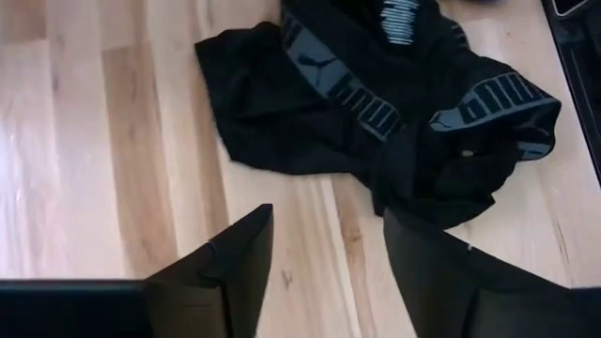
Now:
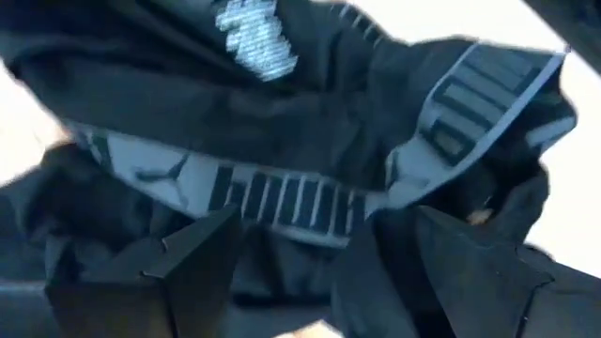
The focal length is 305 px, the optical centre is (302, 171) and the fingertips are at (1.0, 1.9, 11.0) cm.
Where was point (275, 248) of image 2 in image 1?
[354, 128]
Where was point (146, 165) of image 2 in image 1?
[308, 53]
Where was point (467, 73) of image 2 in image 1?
[499, 83]
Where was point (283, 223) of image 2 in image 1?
[362, 119]
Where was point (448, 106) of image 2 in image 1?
[479, 95]
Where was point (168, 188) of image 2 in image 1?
[313, 71]
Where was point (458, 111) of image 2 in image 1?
[483, 99]
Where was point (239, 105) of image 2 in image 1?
[373, 48]
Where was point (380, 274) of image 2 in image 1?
[409, 152]
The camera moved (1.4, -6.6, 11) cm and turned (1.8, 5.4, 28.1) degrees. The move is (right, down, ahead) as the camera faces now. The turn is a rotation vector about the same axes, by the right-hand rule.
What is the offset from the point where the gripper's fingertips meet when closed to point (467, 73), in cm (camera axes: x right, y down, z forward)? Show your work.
Same point in image 1: (499, 83)
Lens distortion: small
With the camera's turn undone = (499, 83) rotated by (-1.8, -5.4, -28.1) degrees = (402, 26)
Shift in x = 402 - 467 = -65 px
Pixels from centre = 402 - 302 = 100 px
Depth = (focal length * move right - pixels from centre * move ahead) / shift = (305 * 1.4 - 100 * 11) / (-65) = (427 - 1100) / (-65) = -673 / (-65) = 10.4 cm
Right of the camera = (x - centre x) * depth / focal length = (467 - 302) * 10.4 / 305 = 5.6 cm
Down from the camera = (y - centre y) * depth / focal length = (73 - 171) * 10.4 / 305 = -3.3 cm
Offset = (right, down, depth) - fingertips = (5.6, -3.3, 10.4) - (1.0, 1.9, 11.0) = (4.6, -5.2, -0.6) cm
Is that point where the fingertips would close? no
